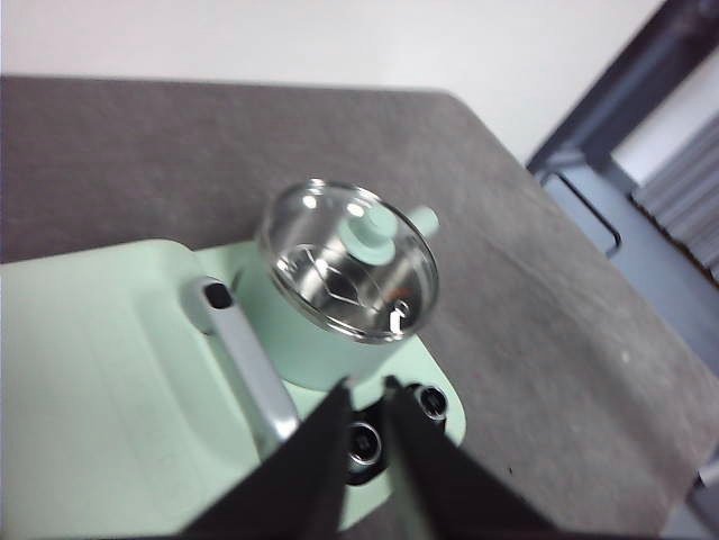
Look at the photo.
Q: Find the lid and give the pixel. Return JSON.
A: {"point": [345, 260]}
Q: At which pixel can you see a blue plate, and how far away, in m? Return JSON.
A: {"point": null, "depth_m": null}
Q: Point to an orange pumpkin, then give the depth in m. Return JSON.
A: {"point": null, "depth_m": null}
